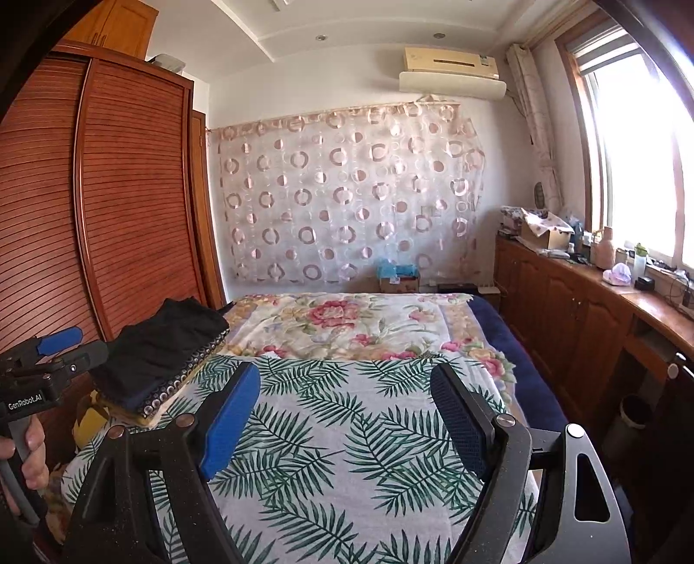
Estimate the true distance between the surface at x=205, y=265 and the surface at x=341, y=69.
1.82 metres
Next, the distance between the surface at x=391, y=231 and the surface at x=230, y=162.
1.48 metres
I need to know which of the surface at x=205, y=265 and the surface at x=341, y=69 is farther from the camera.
the surface at x=341, y=69
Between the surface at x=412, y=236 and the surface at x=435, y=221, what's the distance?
0.22 metres
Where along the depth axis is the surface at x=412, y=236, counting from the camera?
2.06 metres
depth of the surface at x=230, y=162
1.91 metres
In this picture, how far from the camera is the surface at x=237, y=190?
2.00 metres
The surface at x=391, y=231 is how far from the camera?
2.06 metres
